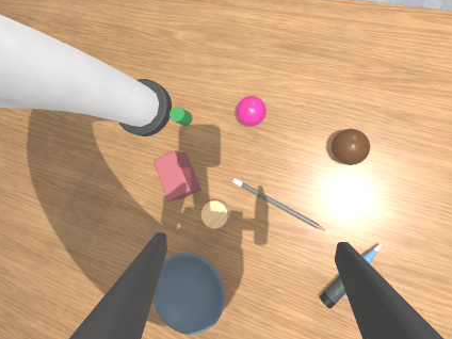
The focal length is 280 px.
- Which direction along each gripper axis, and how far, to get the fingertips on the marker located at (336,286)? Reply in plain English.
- 118 mm right, 198 mm down and 184 mm forward from the fingertips.
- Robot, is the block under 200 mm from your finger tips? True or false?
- false
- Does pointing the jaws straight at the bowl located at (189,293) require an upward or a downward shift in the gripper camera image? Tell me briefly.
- Down, in its own frame.
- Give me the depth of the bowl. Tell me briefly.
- About 413 mm from the camera.
